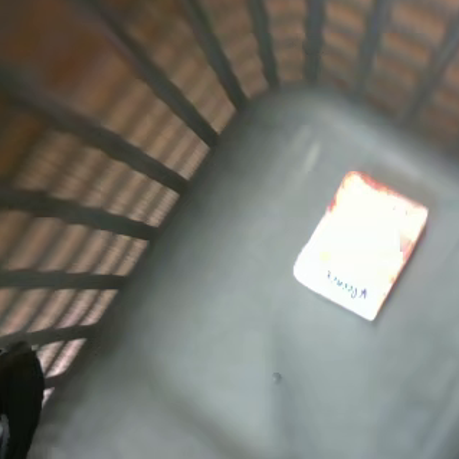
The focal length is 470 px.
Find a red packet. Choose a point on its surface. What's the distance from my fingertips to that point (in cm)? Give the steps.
Where the fingertips would meet: pixel (281, 366), depth ≈ 9.5 cm
Red packet: pixel (353, 256), depth ≈ 29.6 cm
Forward = object depth - fingertip depth = 29.6 - 9.5 = 20.1 cm
Right of the fingertips ≈ 4.3 cm
Down from the fingertips ≈ 0.1 cm
Distance = √(forward² + right² + down²) = √(20.1² + 4.3² + 0.1²) = 20.6 cm
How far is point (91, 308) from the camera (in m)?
0.275
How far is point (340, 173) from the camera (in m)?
0.305
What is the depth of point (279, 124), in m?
0.309
